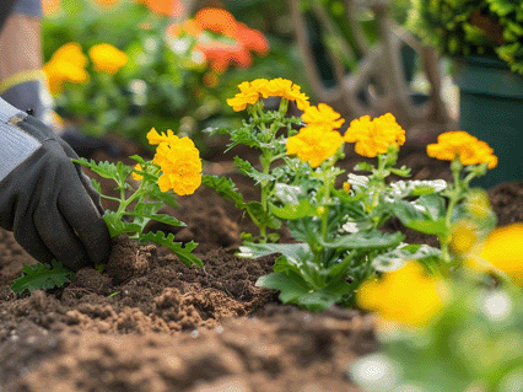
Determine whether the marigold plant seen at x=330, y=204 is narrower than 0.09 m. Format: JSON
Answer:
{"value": false}
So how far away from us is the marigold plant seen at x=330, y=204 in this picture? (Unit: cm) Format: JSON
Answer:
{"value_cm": 71.1}
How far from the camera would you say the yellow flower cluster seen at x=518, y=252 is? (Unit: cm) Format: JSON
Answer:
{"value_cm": 53.3}
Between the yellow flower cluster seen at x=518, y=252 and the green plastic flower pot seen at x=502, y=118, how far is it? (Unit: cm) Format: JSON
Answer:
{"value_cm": 53.2}
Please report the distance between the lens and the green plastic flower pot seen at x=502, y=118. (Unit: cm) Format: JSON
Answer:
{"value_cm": 103.6}
